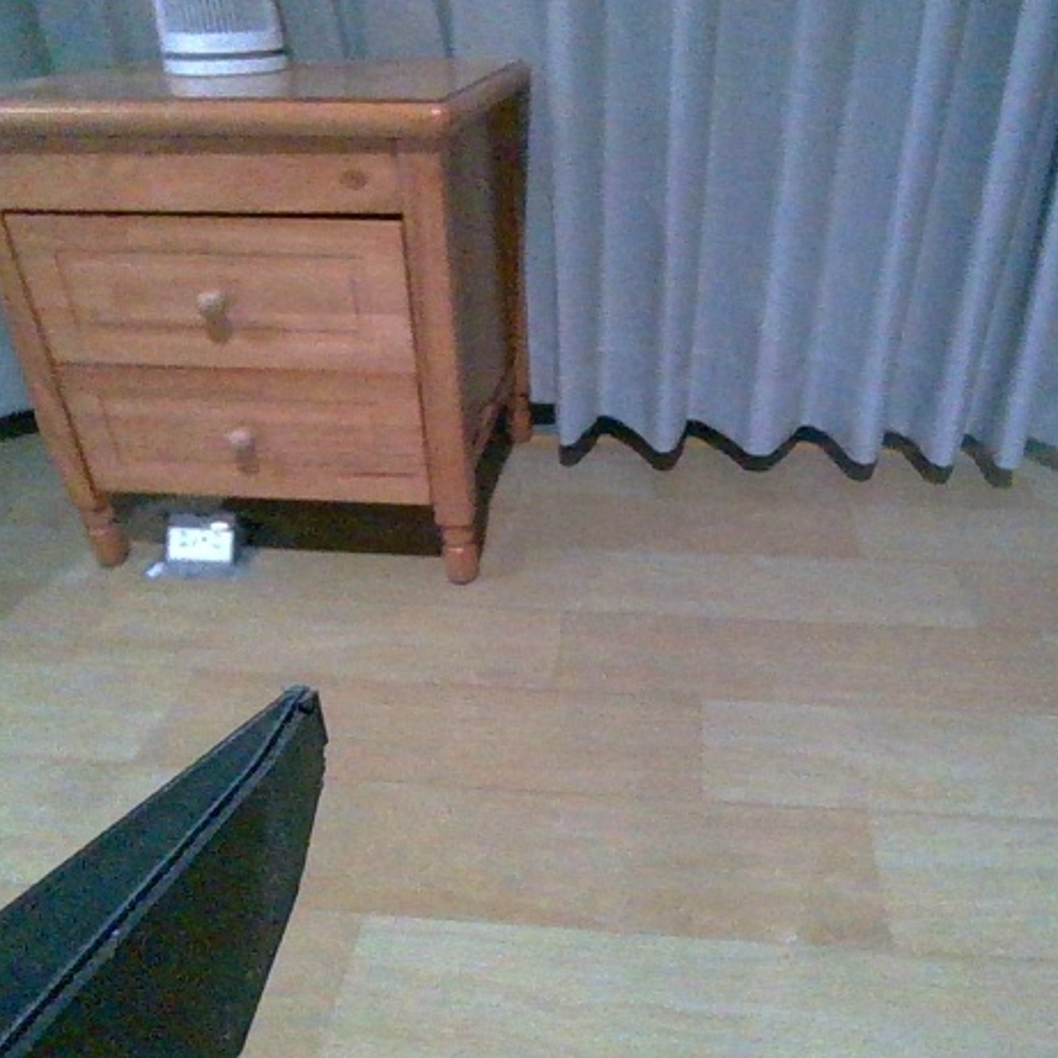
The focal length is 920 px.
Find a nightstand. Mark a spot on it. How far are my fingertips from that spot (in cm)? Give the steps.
Where the fingertips would meet: pixel (687, 723), depth ≈ 10.0 cm
Nightstand: pixel (255, 276), depth ≈ 83.0 cm
Ahead = object depth - fingertip depth = 83.0 - 10.0 = 73.0 cm
Right of the fingertips ≈ -33.6 cm
Down from the fingertips ≈ -24.3 cm
Total distance = √(ahead² + right² + down²) = √(73.0² + (-33.6)² + (-24.3)²) = 84.0 cm
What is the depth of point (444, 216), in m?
0.79
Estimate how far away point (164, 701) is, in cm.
87.3
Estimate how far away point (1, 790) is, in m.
0.77
